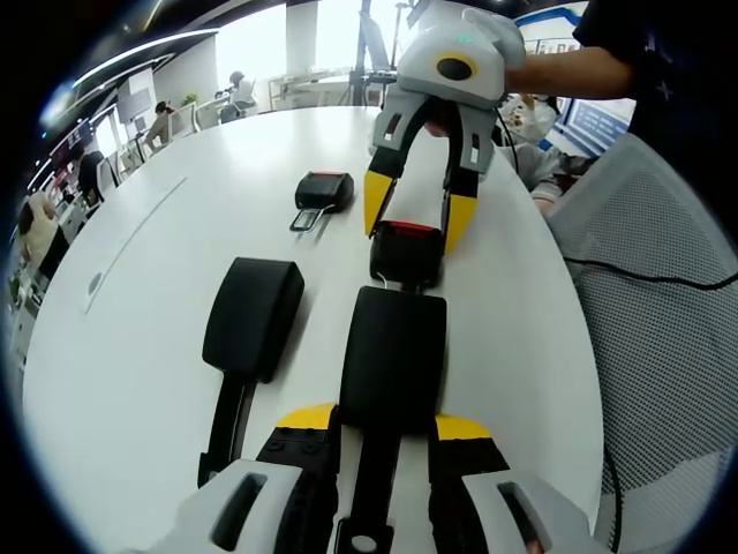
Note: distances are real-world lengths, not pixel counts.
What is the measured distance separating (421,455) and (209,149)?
0.625m

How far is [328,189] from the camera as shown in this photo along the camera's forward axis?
0.673 feet

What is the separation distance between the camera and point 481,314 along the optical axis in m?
0.165

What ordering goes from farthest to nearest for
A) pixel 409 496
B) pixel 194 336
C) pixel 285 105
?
1. pixel 285 105
2. pixel 194 336
3. pixel 409 496

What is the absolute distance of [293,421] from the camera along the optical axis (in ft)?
0.298

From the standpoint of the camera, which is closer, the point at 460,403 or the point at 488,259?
the point at 460,403

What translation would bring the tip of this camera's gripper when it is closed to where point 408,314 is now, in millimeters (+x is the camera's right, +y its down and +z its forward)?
(11, -49, 9)

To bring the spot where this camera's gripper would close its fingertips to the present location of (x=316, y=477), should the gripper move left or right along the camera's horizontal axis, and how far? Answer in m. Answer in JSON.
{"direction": "left", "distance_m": 0.024}

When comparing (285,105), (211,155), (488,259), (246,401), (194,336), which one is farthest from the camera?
(285,105)

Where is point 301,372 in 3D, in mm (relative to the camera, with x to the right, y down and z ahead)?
(-47, 45, 136)

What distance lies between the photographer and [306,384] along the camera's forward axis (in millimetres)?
132

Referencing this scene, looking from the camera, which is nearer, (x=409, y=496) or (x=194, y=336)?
(x=409, y=496)

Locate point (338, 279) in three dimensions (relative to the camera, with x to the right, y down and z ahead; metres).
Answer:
(-0.030, -0.012, 0.175)

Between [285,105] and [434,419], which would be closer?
[434,419]

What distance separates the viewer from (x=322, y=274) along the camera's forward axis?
0.178 metres

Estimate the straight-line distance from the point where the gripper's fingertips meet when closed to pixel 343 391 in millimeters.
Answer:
25

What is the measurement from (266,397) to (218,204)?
238mm

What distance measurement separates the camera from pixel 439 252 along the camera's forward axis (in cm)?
17.0

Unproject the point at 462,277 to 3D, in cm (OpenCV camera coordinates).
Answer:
(6.5, -1.5, 18.3)

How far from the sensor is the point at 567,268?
8.35 inches

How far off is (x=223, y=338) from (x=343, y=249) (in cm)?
11.4

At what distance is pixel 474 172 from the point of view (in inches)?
6.27

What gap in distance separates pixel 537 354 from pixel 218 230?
1.010 ft

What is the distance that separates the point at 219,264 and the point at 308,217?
92 millimetres

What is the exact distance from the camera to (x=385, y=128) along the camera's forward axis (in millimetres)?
158

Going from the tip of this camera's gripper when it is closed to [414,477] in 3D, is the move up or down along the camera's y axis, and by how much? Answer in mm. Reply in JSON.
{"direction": "down", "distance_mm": 39}

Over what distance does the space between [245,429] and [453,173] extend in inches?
8.77
